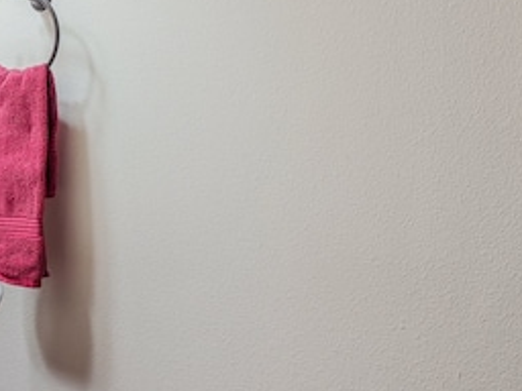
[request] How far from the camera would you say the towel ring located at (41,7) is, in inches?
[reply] 47.6 inches
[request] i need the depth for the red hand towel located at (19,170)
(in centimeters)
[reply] 116.4 centimeters
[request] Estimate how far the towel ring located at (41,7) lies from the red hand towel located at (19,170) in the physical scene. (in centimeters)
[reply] 27.5 centimeters
